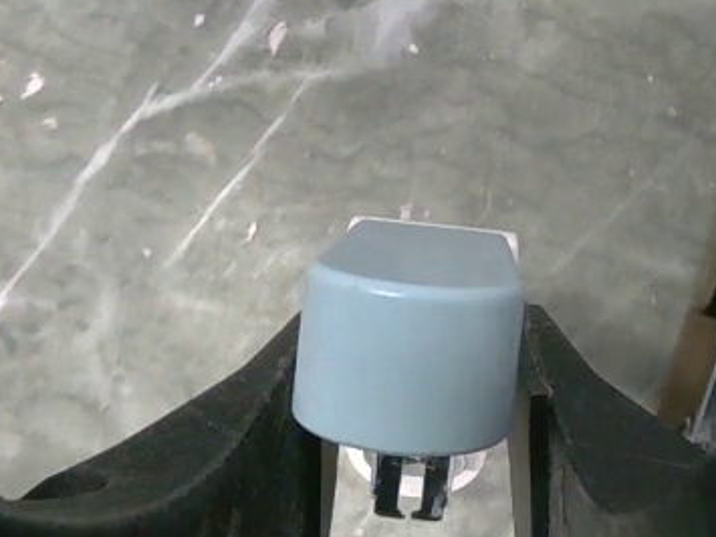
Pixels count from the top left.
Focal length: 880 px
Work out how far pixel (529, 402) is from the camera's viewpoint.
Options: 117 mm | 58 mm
117 mm
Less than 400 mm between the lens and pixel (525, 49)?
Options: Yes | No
Yes
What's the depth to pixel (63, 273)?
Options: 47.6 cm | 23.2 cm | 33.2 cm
23.2 cm
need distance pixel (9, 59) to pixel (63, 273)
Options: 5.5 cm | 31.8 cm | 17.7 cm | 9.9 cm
5.5 cm
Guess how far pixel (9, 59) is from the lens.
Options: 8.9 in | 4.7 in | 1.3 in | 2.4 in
8.9 in
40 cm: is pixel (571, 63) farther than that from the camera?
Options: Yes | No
No
